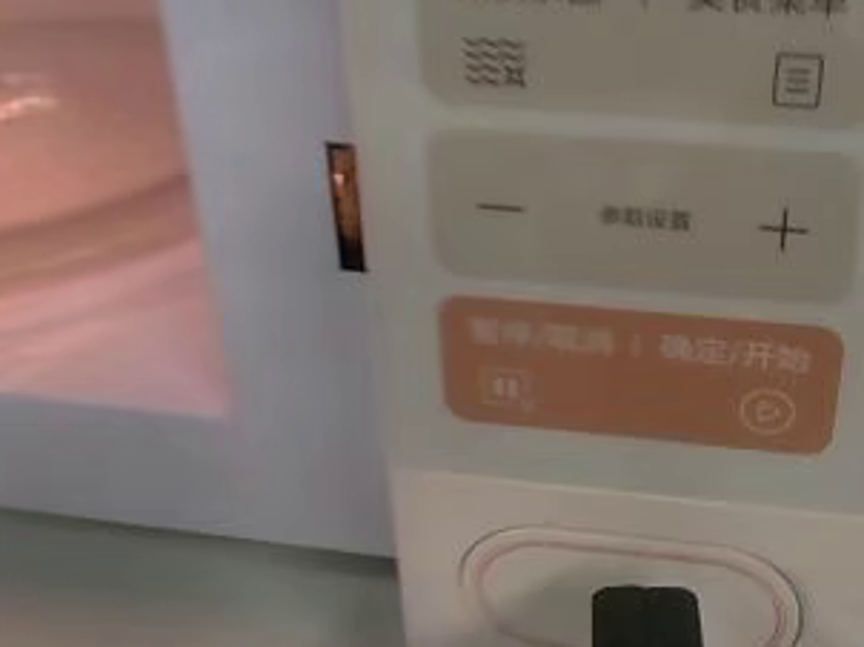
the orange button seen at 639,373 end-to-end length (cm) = 5.8
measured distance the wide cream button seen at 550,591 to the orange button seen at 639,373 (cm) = 4.9
